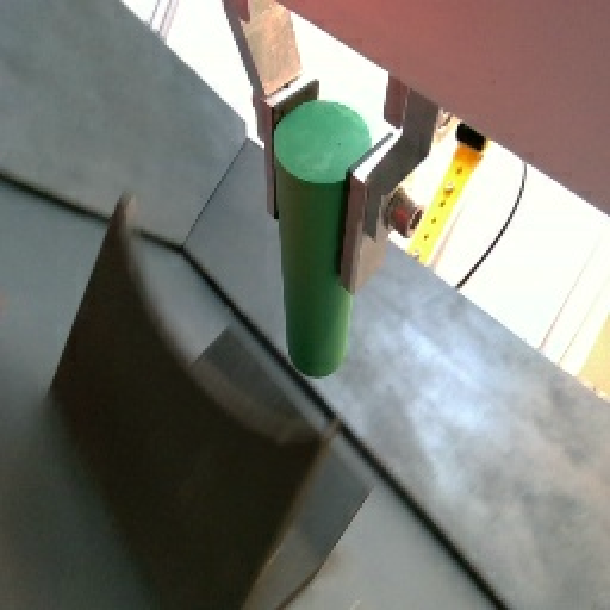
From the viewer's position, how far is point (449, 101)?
6.8cm

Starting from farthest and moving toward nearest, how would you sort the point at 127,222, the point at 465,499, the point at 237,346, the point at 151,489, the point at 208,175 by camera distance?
1. the point at 208,175
2. the point at 465,499
3. the point at 237,346
4. the point at 127,222
5. the point at 151,489

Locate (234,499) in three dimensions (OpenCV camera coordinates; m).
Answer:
(-0.019, 0.044, 0.114)

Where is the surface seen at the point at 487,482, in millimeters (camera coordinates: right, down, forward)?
(157, 109, 307)

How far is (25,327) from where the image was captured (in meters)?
0.190

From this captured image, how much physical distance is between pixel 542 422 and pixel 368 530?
20.3 cm

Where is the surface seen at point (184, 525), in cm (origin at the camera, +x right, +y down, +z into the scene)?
(-3.7, 5.4, 12.3)

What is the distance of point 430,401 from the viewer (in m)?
0.347

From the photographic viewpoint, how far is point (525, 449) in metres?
0.323

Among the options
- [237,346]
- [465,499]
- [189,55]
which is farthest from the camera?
[189,55]

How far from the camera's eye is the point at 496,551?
28.0 centimetres

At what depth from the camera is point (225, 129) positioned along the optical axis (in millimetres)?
559

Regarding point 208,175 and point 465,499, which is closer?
point 465,499

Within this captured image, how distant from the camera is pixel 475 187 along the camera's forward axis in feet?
1.731

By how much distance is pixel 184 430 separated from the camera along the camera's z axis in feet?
0.416

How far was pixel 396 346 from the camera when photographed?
38.0cm

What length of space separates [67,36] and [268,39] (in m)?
0.350

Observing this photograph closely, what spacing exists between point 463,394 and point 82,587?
32.5 centimetres

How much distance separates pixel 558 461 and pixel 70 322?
15.10 inches

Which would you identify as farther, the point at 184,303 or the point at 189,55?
the point at 189,55

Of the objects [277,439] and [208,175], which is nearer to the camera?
[277,439]
